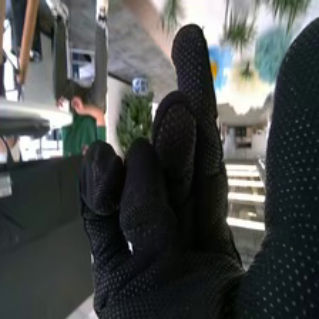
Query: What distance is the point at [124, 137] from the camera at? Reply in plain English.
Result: From the look of it, the point at [124, 137] is 3.36 m from the camera.
